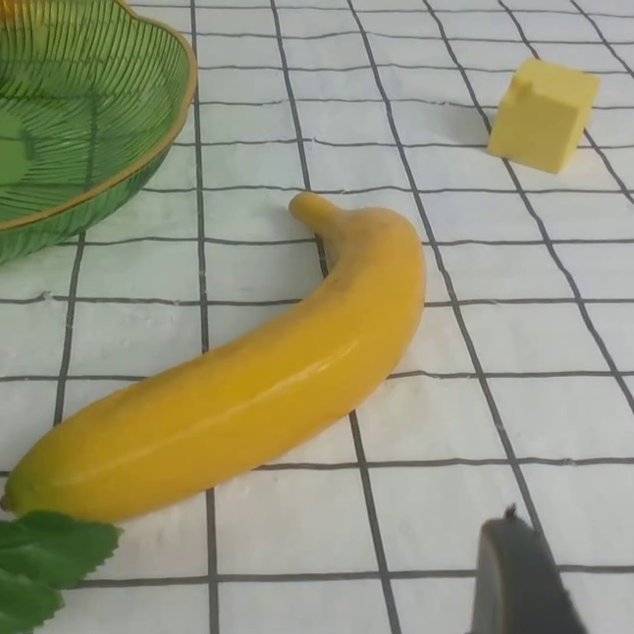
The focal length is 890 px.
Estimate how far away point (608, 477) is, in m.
0.283
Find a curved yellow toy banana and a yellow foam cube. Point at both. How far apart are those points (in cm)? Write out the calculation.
Curved yellow toy banana: pixel (206, 420), depth: about 24.7 cm
Yellow foam cube: pixel (547, 101), depth: about 39.5 cm
Gap across the image: about 19.4 cm
Depth gap = 39.5 - 24.7 = 14.8 cm
Total distance = sqrt(gap across the image^2 + depth gap^2) = sqrt(19.4^2 + 14.8^2) = 24.4 cm
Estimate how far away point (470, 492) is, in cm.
27.5
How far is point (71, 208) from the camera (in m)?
0.331
